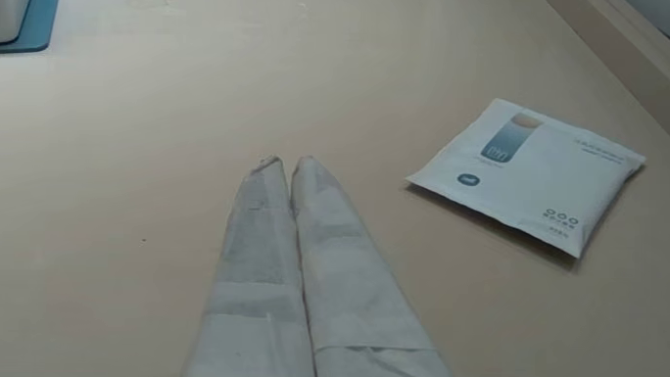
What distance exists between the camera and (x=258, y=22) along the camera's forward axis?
540 millimetres

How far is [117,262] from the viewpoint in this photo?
31.6 centimetres

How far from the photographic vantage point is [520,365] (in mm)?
302

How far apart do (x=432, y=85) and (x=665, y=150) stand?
15.3 centimetres

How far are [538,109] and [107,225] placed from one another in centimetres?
30.5

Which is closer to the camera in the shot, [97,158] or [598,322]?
[598,322]

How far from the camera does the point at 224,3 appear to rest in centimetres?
56.2

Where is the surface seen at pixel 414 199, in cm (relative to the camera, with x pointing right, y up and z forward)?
(4.4, -0.7, 38.1)

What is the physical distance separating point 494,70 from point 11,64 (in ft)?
1.185

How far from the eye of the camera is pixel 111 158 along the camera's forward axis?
379 mm

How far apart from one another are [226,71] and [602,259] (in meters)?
0.273

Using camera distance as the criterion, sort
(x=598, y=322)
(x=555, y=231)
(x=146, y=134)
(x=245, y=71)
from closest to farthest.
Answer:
1. (x=598, y=322)
2. (x=555, y=231)
3. (x=146, y=134)
4. (x=245, y=71)

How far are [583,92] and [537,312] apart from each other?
22.9 cm

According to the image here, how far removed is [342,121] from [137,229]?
0.532ft

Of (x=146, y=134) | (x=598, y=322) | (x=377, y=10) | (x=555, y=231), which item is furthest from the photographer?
(x=377, y=10)

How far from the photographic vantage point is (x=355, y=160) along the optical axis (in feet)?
1.325

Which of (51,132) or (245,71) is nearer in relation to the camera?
(51,132)

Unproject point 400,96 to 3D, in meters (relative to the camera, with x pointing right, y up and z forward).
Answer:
(0.044, 0.064, 0.468)

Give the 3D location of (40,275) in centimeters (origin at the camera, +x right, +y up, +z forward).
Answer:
(-14.6, -4.3, 30.2)

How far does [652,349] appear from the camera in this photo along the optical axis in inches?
12.60

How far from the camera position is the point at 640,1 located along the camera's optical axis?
0.586m

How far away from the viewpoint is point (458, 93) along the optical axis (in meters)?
0.481

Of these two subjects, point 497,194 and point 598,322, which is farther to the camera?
point 497,194
